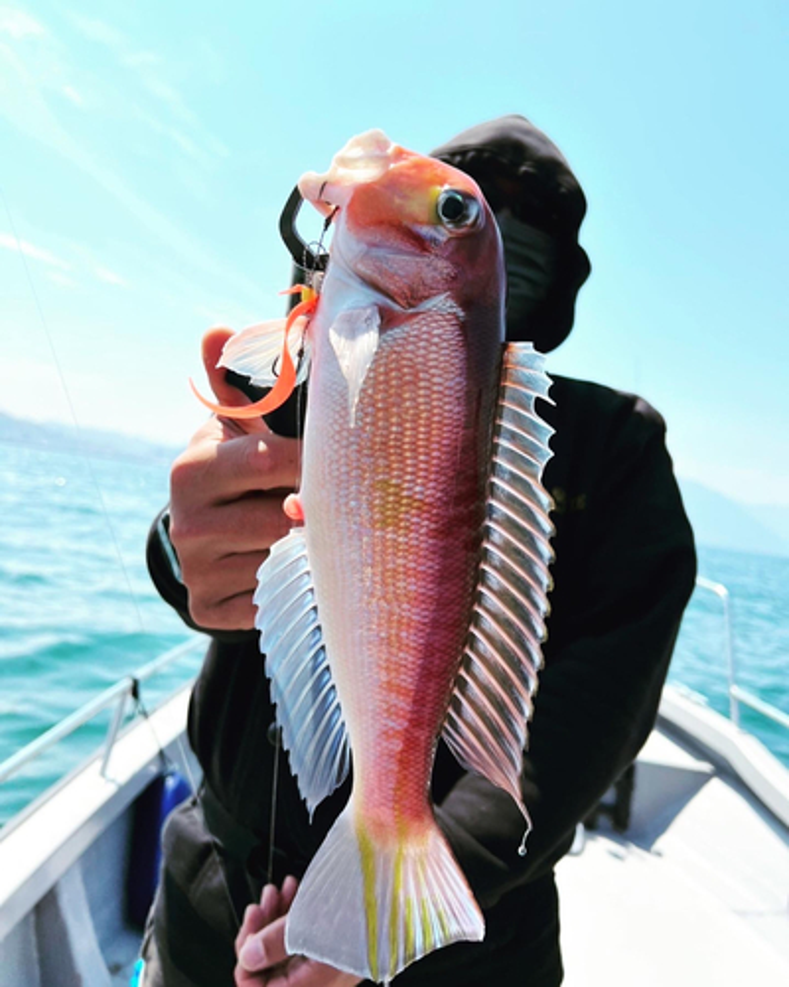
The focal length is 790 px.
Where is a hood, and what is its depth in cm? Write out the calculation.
Pixel: (535, 204)
Opposite edges: (498, 119), (571, 328)
Span in the image = sqrt((571 - 498)^2 + (328 - 119)^2) = 221 px
Physical span ≈ 20.2 cm
Distance = focal length * physical span / span in the image = 790 * 20.2 / 221 = 72.2 cm
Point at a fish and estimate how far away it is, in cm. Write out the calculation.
Pixel: (401, 551)
Opposite edges: (389, 978), (413, 154)
Span in the image = sqrt((413 - 389)^2 + (978 - 154)^2) = 824 px
Physical span ≈ 36.0 cm
Distance = focal length * physical span / span in the image = 790 * 36.0 / 824 = 34.5 cm
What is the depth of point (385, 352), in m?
0.338
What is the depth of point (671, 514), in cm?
58.0
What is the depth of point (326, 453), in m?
0.334
